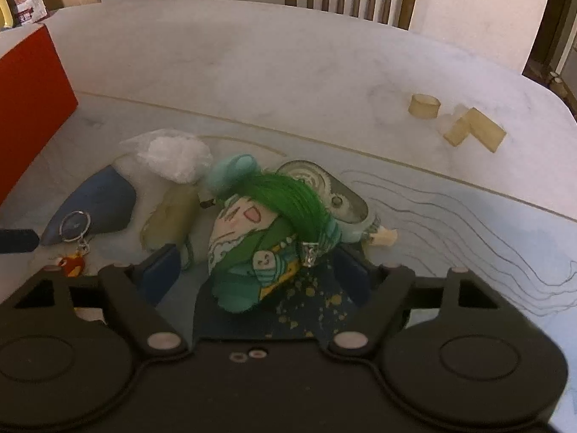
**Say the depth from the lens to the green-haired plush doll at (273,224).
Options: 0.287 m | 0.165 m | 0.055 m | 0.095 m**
0.165 m

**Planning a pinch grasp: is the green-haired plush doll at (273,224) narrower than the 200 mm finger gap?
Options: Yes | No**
Yes

